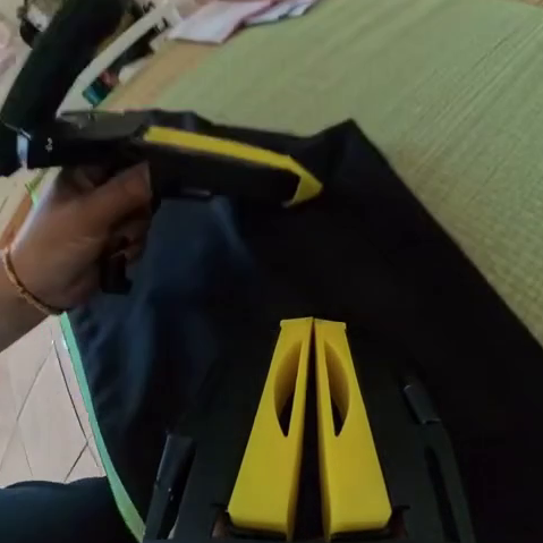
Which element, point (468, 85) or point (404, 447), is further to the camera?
point (468, 85)

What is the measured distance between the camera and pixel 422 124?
27.6cm

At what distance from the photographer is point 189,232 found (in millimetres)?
294

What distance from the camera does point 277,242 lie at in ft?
0.795

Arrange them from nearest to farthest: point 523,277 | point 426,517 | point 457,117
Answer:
1. point 426,517
2. point 523,277
3. point 457,117

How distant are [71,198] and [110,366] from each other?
15.5 centimetres

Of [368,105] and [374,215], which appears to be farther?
[368,105]

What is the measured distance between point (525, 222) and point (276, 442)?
0.242 meters

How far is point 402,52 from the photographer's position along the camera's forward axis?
338 mm

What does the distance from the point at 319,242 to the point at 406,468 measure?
0.182 m

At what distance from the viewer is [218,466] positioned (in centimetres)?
6.3

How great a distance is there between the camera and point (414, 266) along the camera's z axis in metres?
0.194

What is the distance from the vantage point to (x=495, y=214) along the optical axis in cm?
20.8

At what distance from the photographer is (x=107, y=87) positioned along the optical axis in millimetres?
1998

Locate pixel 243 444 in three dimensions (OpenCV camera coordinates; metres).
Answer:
(-0.008, 0.041, 0.069)

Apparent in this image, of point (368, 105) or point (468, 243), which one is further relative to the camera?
point (368, 105)

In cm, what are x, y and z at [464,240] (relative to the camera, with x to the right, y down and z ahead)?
(14.2, -2.8, 21.2)

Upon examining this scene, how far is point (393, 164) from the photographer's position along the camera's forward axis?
27.0 cm

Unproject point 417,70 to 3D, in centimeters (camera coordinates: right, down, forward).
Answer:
(15.9, -24.1, 31.3)

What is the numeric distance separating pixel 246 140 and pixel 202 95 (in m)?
0.252

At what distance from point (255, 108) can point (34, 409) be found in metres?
1.930

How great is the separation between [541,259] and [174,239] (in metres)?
0.308

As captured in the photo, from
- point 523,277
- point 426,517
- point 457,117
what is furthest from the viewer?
point 457,117
